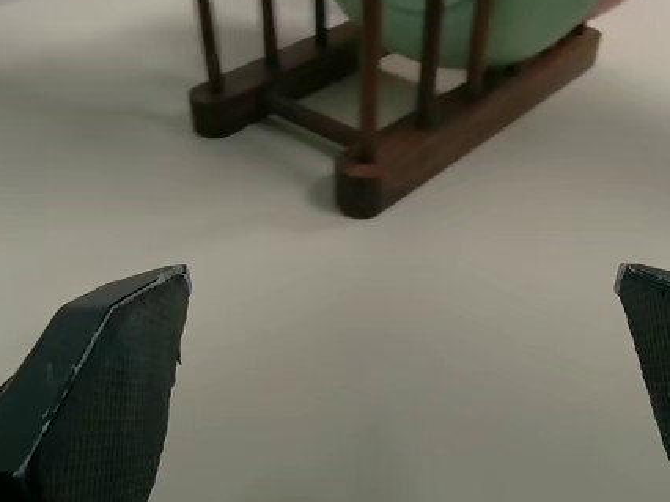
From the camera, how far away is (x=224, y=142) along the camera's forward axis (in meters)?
0.311

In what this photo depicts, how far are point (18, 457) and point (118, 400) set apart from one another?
1.8cm

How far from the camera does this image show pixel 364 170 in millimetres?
258

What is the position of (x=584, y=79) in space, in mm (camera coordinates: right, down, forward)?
(148, -102, 362)

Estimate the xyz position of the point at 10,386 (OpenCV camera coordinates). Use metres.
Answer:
(-0.034, 0.014, 0.065)

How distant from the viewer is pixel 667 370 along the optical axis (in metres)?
0.089

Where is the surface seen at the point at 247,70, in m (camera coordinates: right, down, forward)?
(-0.047, -0.098, 0.332)

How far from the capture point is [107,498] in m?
0.071

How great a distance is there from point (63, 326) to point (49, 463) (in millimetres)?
18

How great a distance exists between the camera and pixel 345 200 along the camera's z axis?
261 millimetres

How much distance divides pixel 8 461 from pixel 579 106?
0.340 metres

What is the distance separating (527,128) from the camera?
0.321 metres

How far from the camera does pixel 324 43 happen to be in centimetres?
35.0

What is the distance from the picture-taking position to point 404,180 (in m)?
0.272

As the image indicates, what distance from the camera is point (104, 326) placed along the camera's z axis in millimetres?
73
